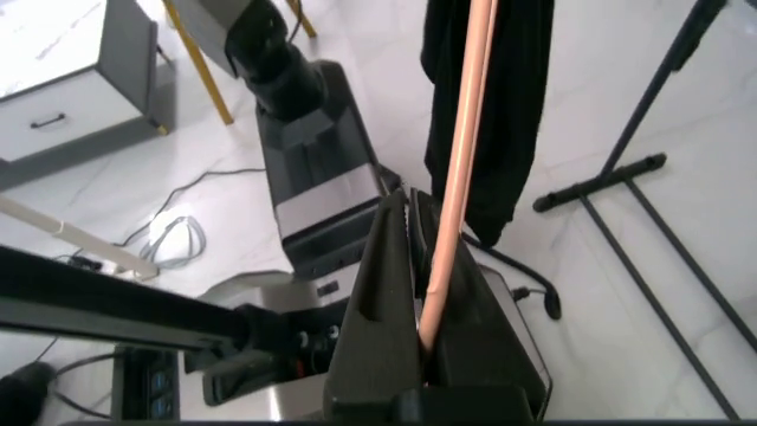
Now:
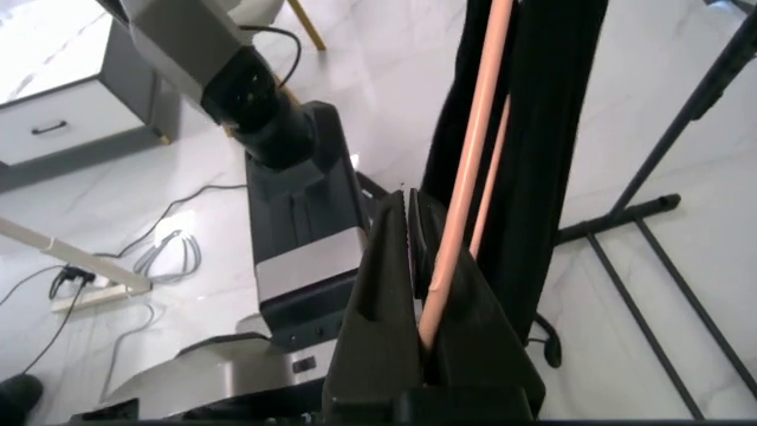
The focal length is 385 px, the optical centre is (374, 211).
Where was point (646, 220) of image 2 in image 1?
[635, 180]
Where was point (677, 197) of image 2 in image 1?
[663, 156]
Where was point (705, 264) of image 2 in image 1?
[692, 217]
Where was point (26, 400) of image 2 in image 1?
[41, 387]
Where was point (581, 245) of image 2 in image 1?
[574, 206]
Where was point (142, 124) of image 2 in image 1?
[140, 115]
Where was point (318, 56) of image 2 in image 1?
[310, 42]
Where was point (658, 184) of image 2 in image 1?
[643, 145]
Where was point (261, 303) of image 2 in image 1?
[284, 240]
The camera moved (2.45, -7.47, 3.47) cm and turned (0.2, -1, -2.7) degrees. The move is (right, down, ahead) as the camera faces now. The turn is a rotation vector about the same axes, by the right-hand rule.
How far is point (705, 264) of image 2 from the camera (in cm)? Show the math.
In image 1: (692, 217)
Lens distortion: too large to triangulate
Depth by eye ≈ 96.8 cm
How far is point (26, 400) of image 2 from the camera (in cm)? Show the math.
In image 1: (41, 387)
Lens distortion: small
With the camera's turn undone = (41, 387) rotated by (-0.2, 1, 2.7) degrees = (44, 370)
Shift in y = 370 - 400 = -30 px
Pixels from centre = 370 - 211 = 159 px
Depth = (focal length × move down - pixels from centre × move ahead) / shift = (385 × (-7.47) - 159 × 3.47) / (-30) = (-2875.95 - 551.73) / (-30) = -3427.68 / (-30) = 114.3 cm
